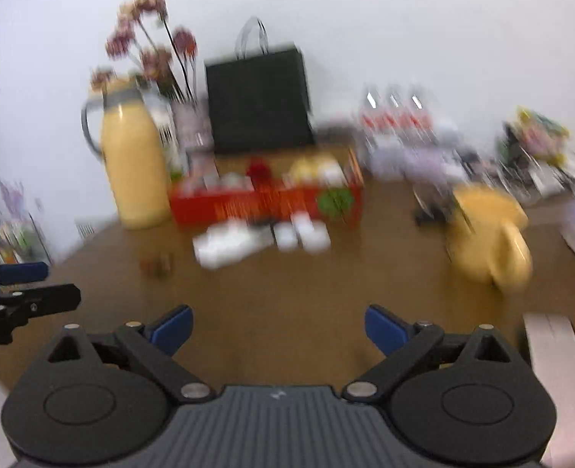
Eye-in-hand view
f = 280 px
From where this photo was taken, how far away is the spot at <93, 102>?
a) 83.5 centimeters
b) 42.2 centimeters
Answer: b
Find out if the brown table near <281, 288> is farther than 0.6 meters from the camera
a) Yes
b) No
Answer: b
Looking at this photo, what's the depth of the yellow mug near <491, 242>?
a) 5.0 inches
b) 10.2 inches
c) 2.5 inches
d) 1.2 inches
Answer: b
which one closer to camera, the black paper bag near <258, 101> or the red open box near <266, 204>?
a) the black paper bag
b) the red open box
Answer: b
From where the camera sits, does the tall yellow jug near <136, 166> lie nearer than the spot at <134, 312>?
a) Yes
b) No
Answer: b
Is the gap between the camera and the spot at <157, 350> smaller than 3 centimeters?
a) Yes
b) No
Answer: b
